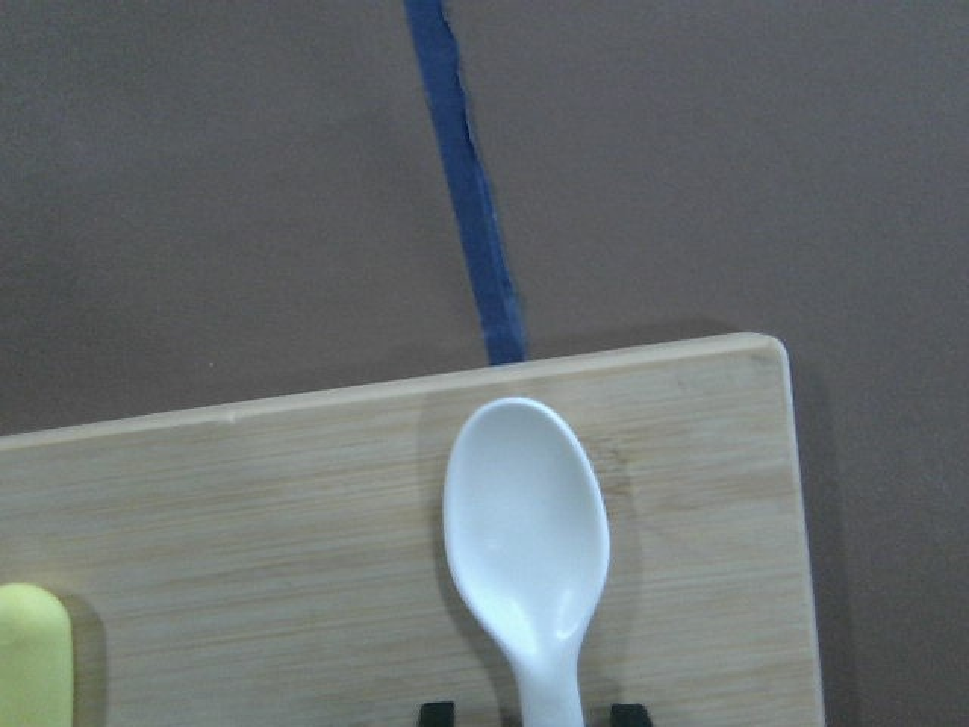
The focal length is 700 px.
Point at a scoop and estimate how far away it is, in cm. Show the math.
Pixel: (526, 529)
Edge pixels: (448, 562), (607, 562)
Size in pixels = 607 − 448 = 159 px
True size ≈ 3.2 cm
Distance = focal length × true size / size in pixels = 700 × 3.2 / 159 = 14.1 cm
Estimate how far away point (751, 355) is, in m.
0.146
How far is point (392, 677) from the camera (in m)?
0.152
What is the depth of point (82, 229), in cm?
16.2
